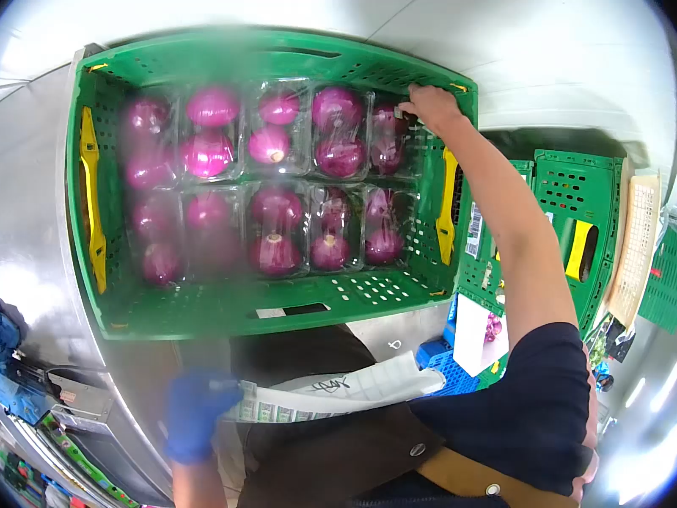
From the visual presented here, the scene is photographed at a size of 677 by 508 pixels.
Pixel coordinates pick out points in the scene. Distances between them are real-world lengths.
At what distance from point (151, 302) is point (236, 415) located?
27.4 centimetres

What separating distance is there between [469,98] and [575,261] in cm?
39.5

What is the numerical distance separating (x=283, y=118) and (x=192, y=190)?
198mm

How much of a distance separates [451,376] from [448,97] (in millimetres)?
1929

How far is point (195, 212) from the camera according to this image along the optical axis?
400 mm

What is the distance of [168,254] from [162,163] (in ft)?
0.522

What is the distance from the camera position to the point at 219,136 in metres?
0.349

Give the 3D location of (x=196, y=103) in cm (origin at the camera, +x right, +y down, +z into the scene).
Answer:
(-22.0, -23.5, 31.3)

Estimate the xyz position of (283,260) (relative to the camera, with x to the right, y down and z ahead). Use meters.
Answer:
(-0.098, 0.012, 0.464)

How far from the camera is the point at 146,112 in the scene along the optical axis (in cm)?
28.1

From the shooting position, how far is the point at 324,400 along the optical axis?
0.245 metres

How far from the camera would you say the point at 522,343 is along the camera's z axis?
0.181 metres

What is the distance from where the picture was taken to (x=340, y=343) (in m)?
0.541

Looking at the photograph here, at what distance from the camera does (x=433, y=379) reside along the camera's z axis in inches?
11.48

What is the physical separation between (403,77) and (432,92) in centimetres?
6.7

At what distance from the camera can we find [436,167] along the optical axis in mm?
461

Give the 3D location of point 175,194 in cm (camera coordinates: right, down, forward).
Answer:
(-27.2, -9.9, 36.7)

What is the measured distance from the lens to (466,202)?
0.404m
